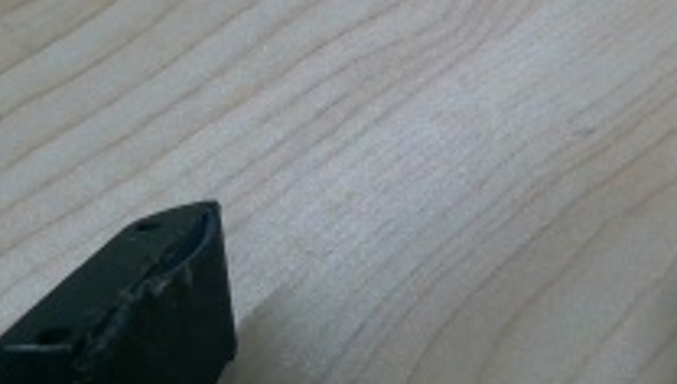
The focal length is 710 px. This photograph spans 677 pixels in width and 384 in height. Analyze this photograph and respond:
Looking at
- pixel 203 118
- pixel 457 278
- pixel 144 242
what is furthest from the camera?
pixel 203 118

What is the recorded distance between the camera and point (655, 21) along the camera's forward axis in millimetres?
125

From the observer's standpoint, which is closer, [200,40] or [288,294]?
[288,294]

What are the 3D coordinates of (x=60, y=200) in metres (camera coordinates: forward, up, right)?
(0.121, -0.002, -0.044)

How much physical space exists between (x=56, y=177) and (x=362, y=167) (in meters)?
0.050

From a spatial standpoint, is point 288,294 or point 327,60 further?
point 327,60

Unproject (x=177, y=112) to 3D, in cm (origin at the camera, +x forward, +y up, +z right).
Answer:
(12.7, 1.3, -2.7)

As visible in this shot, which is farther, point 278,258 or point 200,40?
point 200,40

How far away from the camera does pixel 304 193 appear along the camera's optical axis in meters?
0.116

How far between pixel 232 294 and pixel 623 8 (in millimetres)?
86

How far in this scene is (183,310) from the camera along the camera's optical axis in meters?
0.080

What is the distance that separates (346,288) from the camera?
0.349 feet

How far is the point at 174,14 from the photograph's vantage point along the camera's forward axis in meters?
0.139

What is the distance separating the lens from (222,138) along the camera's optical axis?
123 mm

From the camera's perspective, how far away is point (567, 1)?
0.130 meters

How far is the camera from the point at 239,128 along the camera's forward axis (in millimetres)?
124

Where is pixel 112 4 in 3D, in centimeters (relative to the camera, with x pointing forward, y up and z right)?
(14.2, 3.4, -4.1)

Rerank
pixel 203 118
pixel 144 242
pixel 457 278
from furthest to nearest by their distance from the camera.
pixel 203 118 > pixel 457 278 > pixel 144 242

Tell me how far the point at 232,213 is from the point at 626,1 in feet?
0.265

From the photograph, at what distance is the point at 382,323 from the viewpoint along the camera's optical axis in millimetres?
103

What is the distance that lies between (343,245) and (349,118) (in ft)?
0.079

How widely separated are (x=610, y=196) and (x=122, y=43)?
0.090 m
